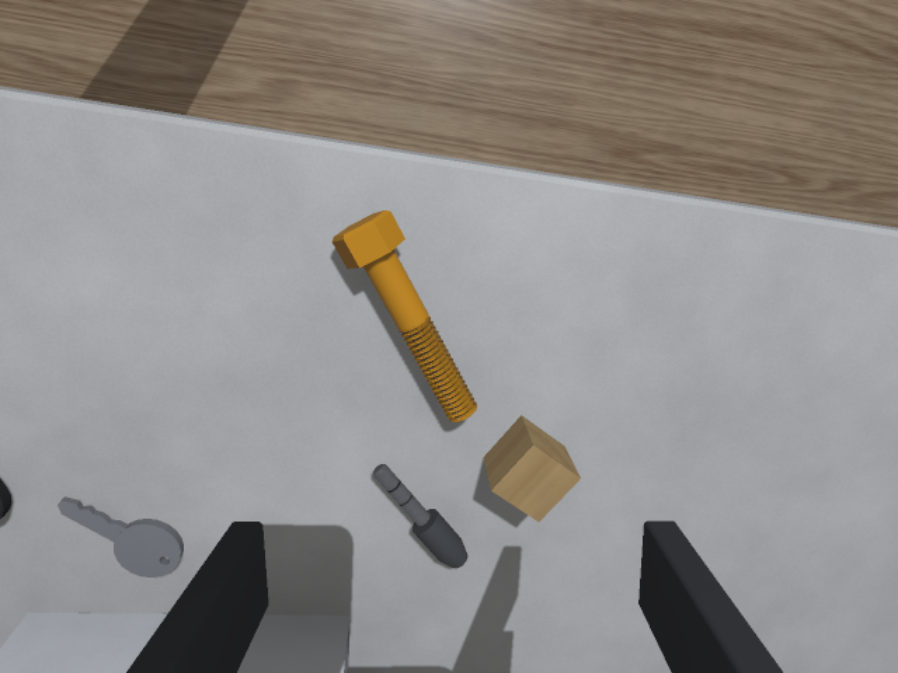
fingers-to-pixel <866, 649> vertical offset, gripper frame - Down: 12.3cm
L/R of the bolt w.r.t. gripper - Left
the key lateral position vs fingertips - Left: 12.4cm
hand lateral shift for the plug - Left: 1.0cm
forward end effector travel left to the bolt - 7.0cm
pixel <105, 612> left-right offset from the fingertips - Left: 14.2cm
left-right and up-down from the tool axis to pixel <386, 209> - Left: 2.2cm and up: 8.0cm
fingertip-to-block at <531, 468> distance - 7.9cm
